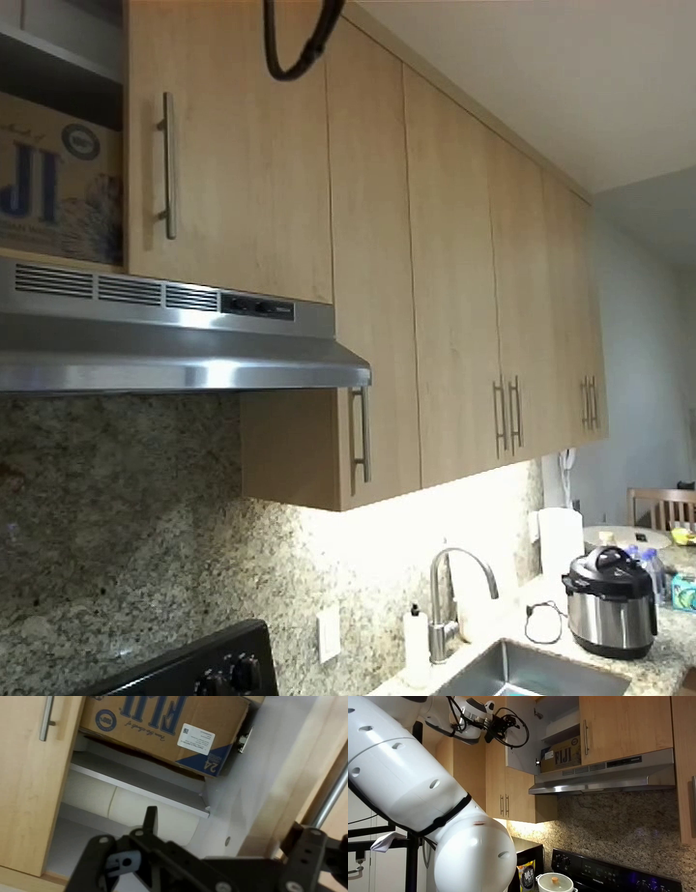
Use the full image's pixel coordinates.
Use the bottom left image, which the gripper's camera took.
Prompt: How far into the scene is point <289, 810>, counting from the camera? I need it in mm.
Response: 135 millimeters

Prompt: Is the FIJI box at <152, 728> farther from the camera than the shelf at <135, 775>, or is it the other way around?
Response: the shelf

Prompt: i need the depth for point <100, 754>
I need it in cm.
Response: 72 centimeters

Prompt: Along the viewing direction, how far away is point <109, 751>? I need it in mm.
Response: 718 millimeters

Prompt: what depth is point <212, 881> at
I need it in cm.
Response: 7 centimeters

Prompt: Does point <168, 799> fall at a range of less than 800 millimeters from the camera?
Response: yes

